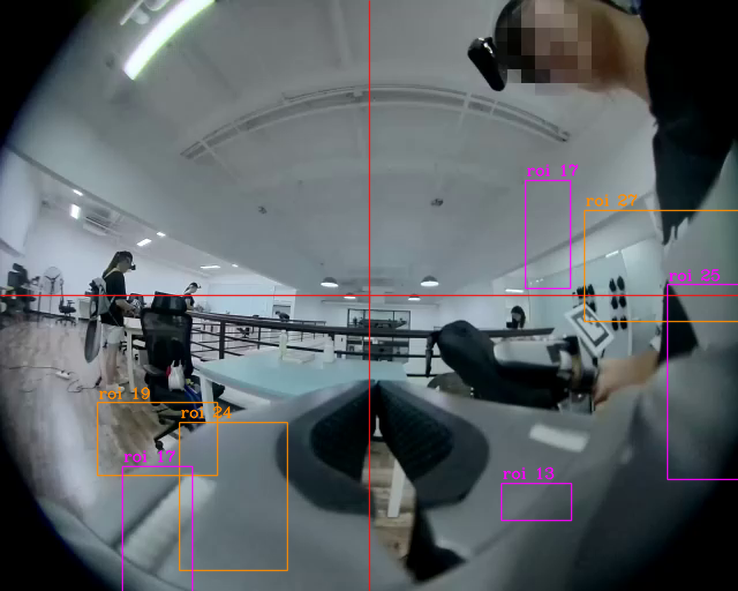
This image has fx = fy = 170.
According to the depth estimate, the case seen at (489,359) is 0.18 m from the camera.
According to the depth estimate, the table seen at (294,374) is 0.91 m from the camera.
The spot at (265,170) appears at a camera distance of 2.48 m.
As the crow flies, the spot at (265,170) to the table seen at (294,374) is 3.50 m.
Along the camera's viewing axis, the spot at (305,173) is 2.69 m out.
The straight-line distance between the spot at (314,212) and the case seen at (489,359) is 4.43 m.
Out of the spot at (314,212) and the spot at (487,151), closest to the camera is the spot at (487,151).
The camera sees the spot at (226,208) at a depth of 2.66 m.
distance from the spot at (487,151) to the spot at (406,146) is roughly 1.26 m
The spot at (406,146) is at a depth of 2.12 m.
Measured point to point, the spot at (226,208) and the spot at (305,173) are 1.77 m apart.
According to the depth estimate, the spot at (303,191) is 3.12 m from the camera.
